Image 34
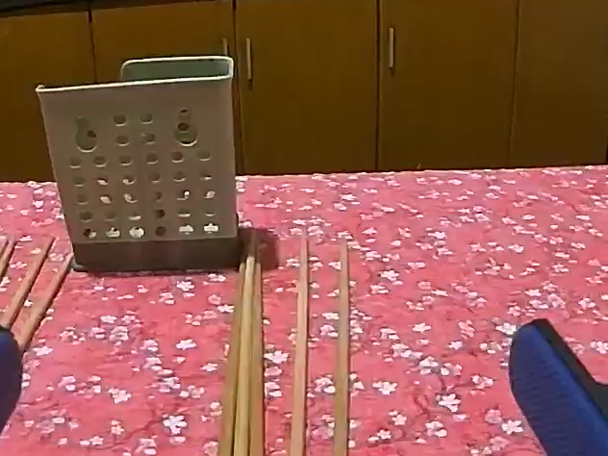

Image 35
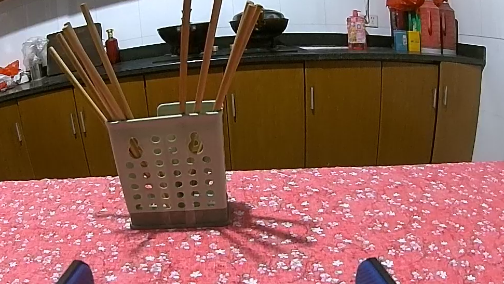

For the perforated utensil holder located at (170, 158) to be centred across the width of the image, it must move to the right.
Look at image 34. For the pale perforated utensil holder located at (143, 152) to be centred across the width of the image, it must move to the right.
